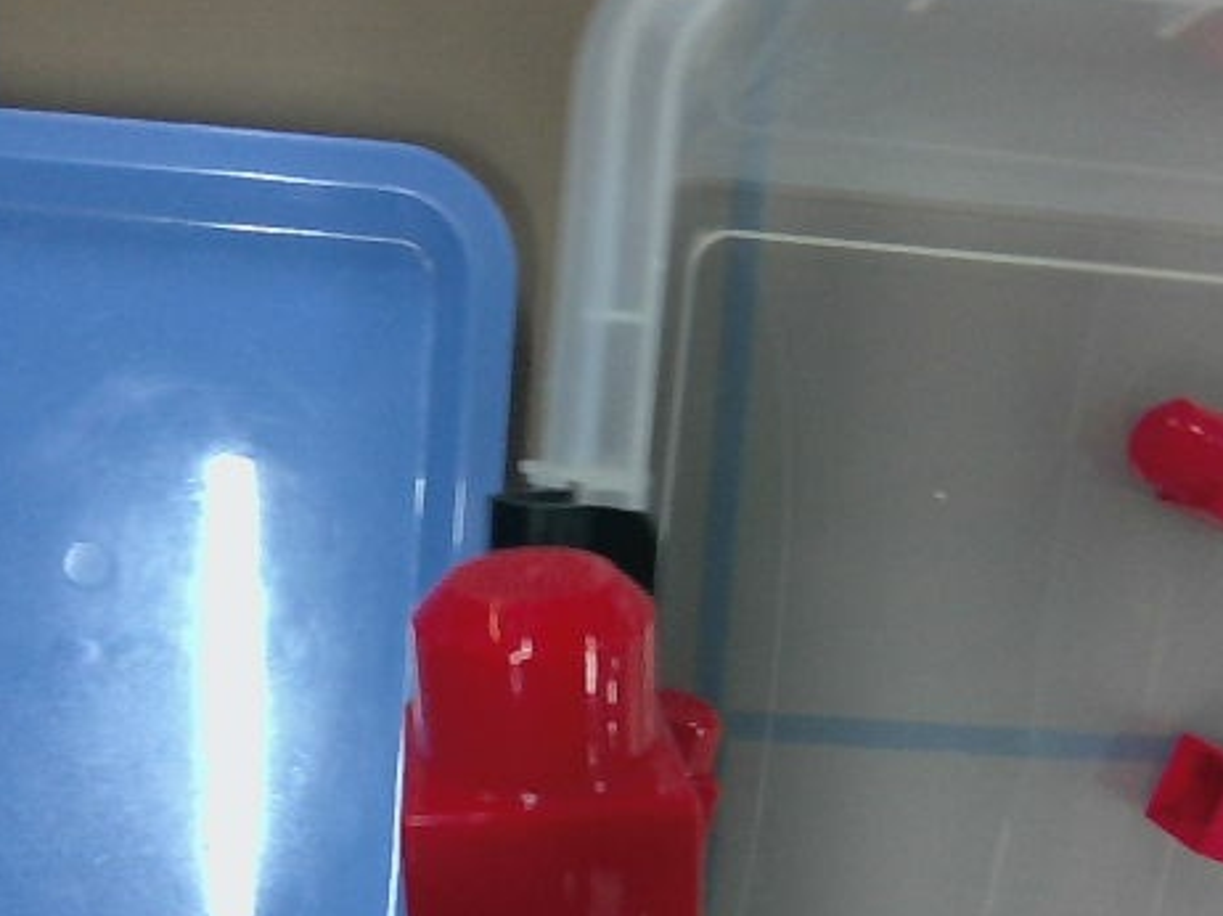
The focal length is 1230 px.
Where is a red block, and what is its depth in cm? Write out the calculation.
Location: (562, 792)
Edge pixels: (403, 833), (701, 853)
Span in pixels = sqrt((701 - 403)^2 + (853 - 833)^2) = 299 px
True span ≈ 3.3 cm
Distance = focal length * true span / span in pixels = 1230 * 3.3 / 299 = 13.6 cm
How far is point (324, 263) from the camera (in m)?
0.380
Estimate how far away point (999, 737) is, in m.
0.402
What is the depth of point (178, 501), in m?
0.396
